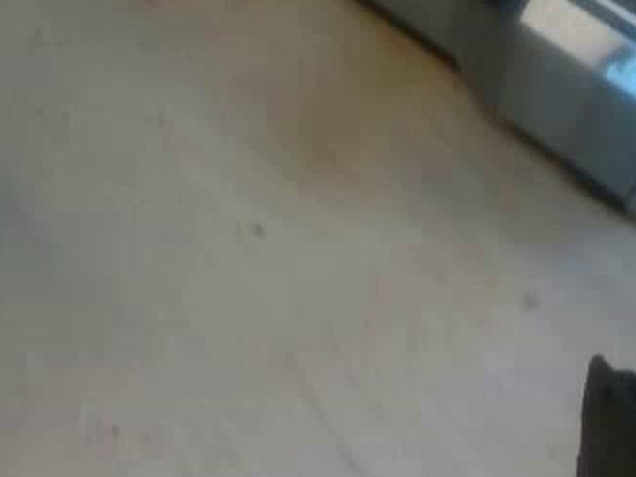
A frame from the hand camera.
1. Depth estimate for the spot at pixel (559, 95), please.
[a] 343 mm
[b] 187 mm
[a] 343 mm
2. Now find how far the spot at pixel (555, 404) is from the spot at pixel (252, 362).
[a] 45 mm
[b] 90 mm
[b] 90 mm
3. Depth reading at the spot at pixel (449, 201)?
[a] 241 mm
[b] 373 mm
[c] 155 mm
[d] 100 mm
[b] 373 mm
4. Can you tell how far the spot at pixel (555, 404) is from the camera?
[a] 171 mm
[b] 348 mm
[b] 348 mm
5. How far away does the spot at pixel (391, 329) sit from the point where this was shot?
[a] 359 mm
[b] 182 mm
[a] 359 mm
